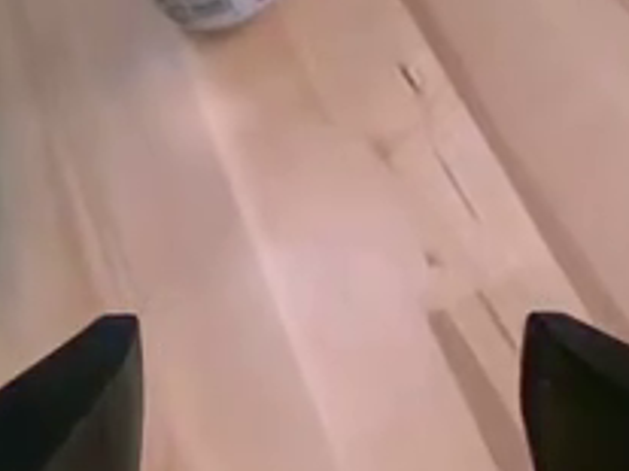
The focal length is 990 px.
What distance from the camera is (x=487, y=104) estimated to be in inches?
13.51

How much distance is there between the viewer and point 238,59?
393 millimetres

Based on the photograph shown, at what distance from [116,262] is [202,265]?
0.121 feet

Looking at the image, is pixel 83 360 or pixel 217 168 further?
pixel 217 168

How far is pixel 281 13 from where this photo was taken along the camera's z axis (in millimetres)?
395

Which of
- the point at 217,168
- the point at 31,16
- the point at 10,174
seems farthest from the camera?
the point at 31,16

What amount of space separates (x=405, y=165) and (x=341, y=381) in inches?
3.10

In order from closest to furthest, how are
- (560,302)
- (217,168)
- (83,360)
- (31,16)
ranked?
1. (83,360)
2. (560,302)
3. (217,168)
4. (31,16)

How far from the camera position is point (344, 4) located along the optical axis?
0.384 m

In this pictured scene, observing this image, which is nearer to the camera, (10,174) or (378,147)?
(378,147)

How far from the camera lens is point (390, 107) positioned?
14.03 inches

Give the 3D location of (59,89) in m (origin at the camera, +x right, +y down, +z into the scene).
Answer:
(-0.112, -0.064, 0.422)

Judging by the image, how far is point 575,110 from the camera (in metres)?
0.330

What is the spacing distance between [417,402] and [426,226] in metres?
0.060

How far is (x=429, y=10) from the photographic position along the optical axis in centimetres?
36.9

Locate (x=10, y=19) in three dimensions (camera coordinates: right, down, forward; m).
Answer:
(-0.144, -0.102, 0.454)

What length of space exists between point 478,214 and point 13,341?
180 millimetres

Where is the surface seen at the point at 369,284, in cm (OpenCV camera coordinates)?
(1.8, 1.6, 33.0)

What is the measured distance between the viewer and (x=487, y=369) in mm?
304

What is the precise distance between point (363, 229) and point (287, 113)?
6.1cm

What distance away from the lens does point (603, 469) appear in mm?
88

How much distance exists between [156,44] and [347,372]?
6.86 inches

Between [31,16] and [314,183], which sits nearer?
[314,183]
